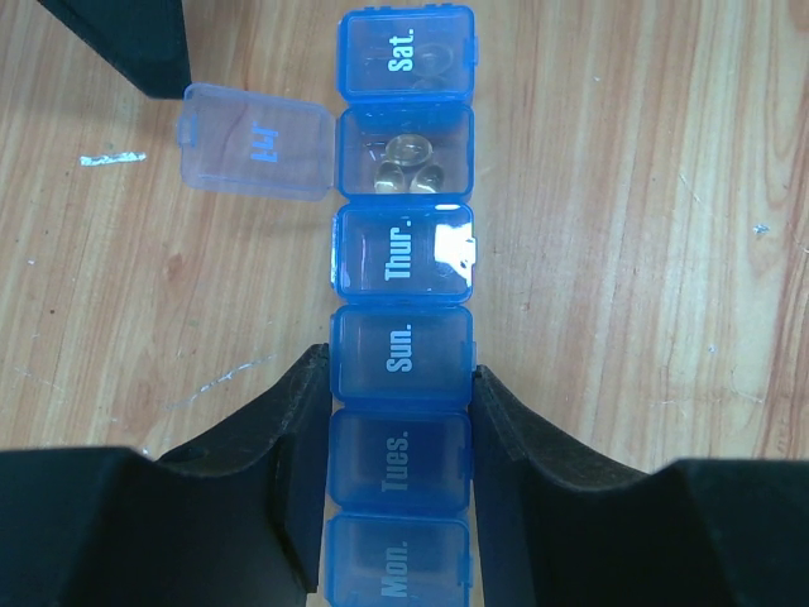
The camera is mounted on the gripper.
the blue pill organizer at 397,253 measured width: 26 millimetres
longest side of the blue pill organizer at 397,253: 39 millimetres
